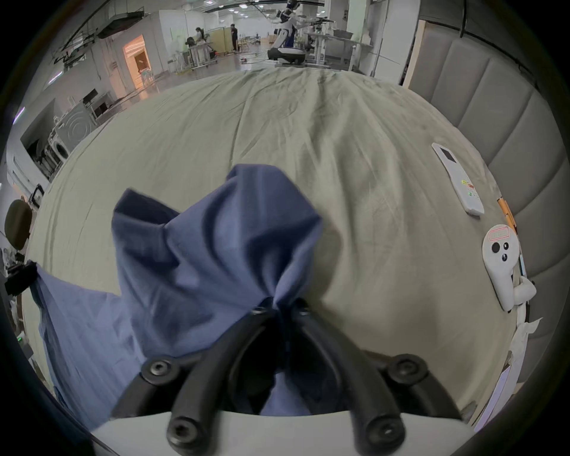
Seen from the camera, pixel <178, 128> lies at a depth of 8.2 in.
The depth of pixel <162, 246> is 4.8 in.
Of the pair pixel <308, 286> and pixel <340, 226>, the one farther out is pixel <340, 226>.
